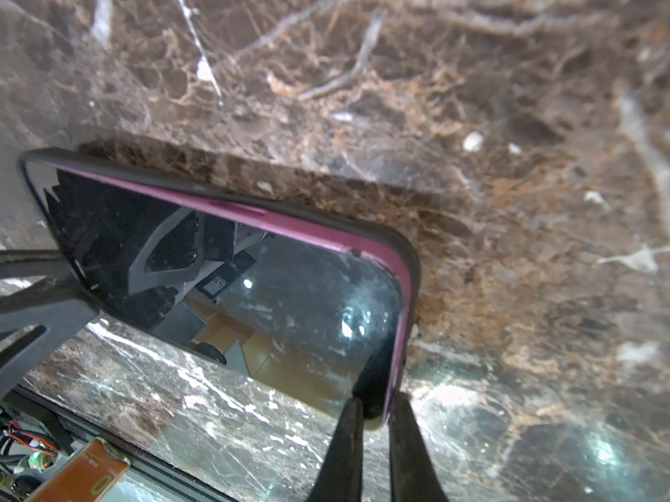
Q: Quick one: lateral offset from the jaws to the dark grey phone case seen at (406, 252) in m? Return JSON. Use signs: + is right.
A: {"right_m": 0.009}
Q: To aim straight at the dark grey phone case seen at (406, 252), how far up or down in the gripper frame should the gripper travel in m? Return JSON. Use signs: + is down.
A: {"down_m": -0.052}
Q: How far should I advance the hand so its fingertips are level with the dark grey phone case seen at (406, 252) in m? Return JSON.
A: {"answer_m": 0.006}
